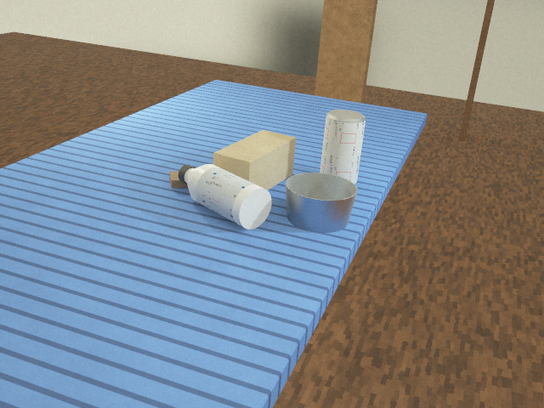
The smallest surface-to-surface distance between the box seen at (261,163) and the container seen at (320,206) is 6.0 centimetres.
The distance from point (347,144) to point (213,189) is 25.7 centimetres.
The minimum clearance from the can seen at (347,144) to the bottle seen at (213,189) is 18.1 centimetres.
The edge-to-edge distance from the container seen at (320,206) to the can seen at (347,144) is 8.1 centimetres.
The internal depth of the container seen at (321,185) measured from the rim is 4.8 centimetres.
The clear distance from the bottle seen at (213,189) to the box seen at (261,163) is 0.4 centimetres.
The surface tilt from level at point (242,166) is 90°.
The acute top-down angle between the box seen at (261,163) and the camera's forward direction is 26°.
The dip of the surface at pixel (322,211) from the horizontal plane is 83°.
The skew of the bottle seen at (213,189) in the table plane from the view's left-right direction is 46°.
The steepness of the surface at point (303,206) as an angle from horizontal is 83°.
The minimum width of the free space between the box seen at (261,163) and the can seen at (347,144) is 4.8 centimetres.
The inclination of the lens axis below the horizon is 24°.
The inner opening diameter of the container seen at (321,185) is 10.4 centimetres.
